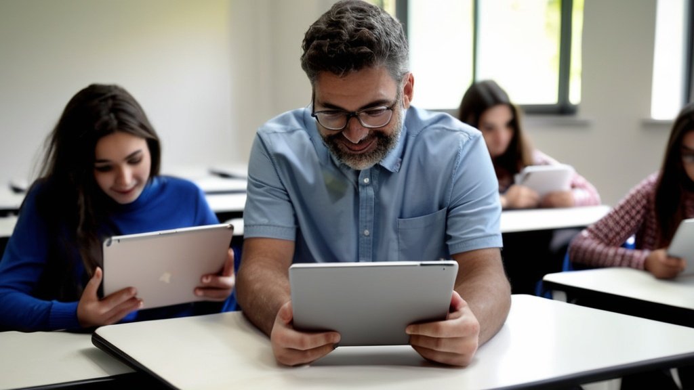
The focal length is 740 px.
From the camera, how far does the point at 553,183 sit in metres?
3.29

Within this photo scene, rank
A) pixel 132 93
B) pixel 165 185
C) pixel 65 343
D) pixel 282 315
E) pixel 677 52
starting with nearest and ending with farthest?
1. pixel 282 315
2. pixel 65 343
3. pixel 165 185
4. pixel 677 52
5. pixel 132 93

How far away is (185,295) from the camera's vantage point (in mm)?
1788

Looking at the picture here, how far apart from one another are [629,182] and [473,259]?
3.39 meters

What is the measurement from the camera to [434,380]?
1.18m

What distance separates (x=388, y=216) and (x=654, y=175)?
131 centimetres

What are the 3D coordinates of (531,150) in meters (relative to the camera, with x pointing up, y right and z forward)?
(0.22, 0.90, 3.59)

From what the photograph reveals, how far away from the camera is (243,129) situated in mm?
6359

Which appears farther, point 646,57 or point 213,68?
point 213,68

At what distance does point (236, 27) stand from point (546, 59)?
2540 mm

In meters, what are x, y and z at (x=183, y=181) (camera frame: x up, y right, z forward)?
(0.04, -0.49, 2.22)

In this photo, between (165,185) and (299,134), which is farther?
(165,185)

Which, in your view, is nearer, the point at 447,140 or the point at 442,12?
the point at 447,140

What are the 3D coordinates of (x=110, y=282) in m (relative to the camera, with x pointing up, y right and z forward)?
(-0.19, -0.52, 1.64)

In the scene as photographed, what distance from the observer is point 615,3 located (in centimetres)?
457

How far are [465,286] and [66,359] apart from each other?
79cm

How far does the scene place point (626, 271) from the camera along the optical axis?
85.4 inches

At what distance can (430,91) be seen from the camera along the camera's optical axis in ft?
21.2

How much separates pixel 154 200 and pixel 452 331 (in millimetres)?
1196

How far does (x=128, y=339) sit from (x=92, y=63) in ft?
14.8

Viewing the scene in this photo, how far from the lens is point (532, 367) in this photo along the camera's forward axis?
1.22m

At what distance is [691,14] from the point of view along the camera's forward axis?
4270 millimetres

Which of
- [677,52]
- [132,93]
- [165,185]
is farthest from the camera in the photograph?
[132,93]
